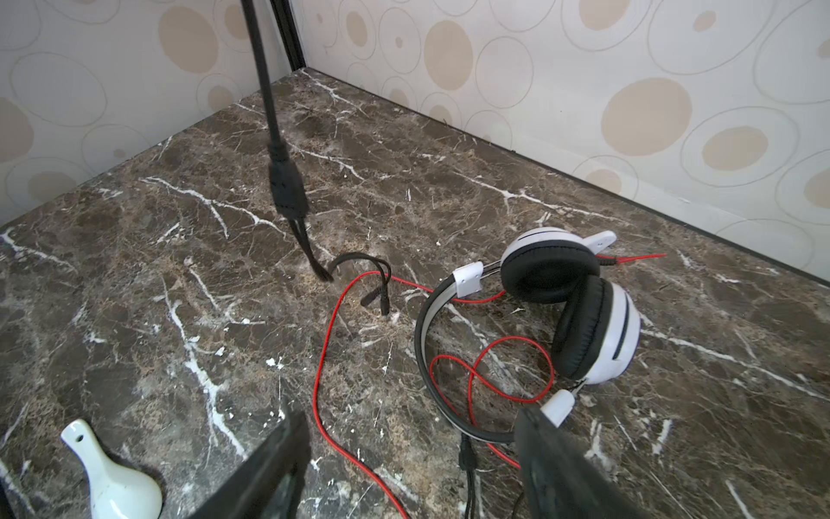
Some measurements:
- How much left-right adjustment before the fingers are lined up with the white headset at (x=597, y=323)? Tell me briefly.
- Just about 160 mm to the right.
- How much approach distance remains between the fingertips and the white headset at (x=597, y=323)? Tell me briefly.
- 137 mm in the pointing direction.
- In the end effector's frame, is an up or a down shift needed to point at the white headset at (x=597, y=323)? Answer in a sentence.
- You'd move down.
